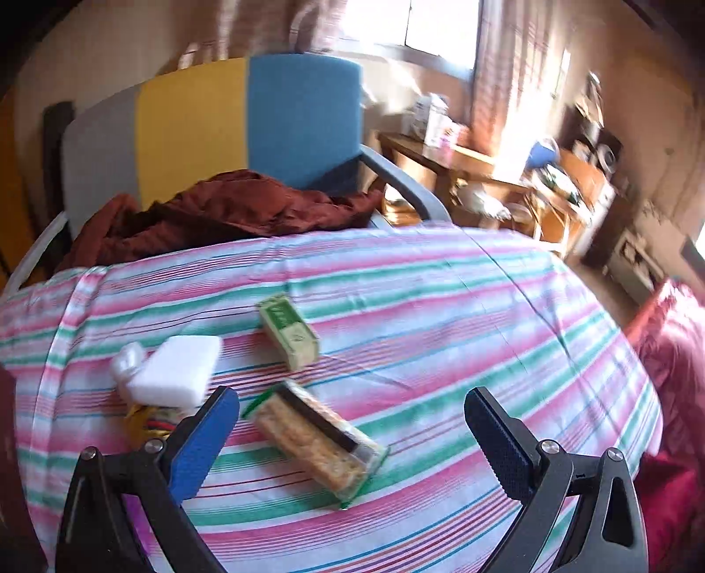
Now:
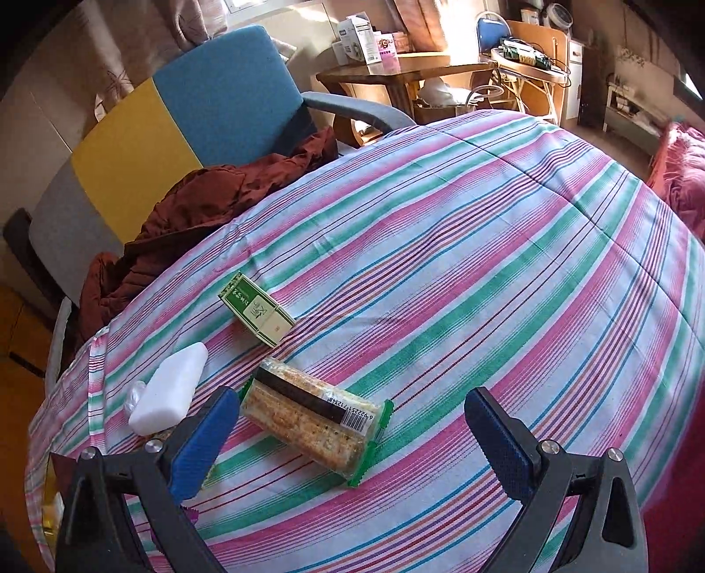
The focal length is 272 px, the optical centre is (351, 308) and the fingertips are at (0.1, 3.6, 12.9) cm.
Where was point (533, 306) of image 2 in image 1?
[507, 407]
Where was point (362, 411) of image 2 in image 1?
[371, 448]
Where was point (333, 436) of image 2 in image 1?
[340, 462]
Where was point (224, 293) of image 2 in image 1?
[263, 305]
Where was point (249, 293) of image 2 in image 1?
[288, 316]
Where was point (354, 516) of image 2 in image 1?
[335, 535]
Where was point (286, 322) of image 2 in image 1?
[312, 355]
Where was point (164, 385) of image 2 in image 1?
[176, 365]
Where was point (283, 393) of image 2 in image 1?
[303, 415]
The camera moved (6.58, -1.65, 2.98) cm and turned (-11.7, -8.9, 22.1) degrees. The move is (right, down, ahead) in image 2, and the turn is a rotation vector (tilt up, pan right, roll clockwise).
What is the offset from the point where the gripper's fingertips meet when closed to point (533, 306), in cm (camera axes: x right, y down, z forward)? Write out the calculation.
Match in image 1: (507, 407)
Lens distortion: too large to triangulate
Depth by eye ≈ 17.8 cm
Right of the camera ≈ 14.3 cm
Down from the camera ≈ -0.2 cm
From the fingertips = (right, down, depth) − fingertips = (14.3, -0.2, 17.8) − (0.1, 3.6, 12.9) = (14.2, -3.8, 4.9) cm
Between the fingers? no
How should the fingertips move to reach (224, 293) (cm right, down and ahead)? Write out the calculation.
Match in image 1: (263, 305)
Lens distortion: too large to triangulate
Depth by eye ≈ 22.9 cm
Right of the camera ≈ -11.5 cm
Down from the camera ≈ -1.4 cm
From the fingertips = (right, down, depth) − fingertips = (-11.5, -1.4, 22.9) − (0.1, 3.6, 12.9) = (-11.6, -5.0, 10.0) cm
Between the fingers? no
